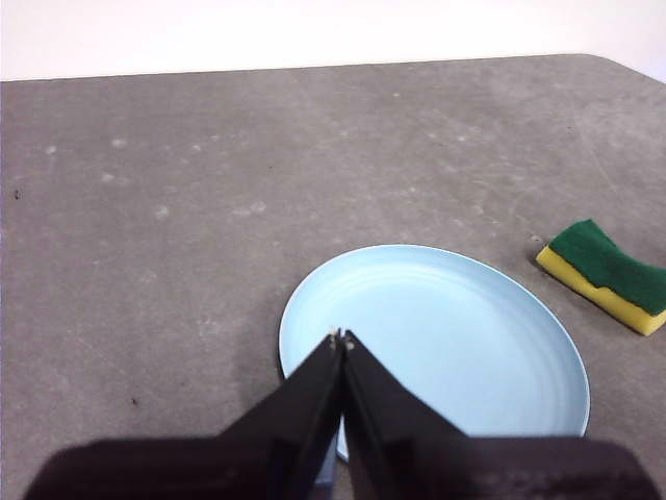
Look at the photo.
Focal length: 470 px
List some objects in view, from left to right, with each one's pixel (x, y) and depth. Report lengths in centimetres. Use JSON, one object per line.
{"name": "light blue plate", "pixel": [475, 345], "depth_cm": 34.2}
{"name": "green and yellow sponge", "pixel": [583, 257], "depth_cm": 39.4}

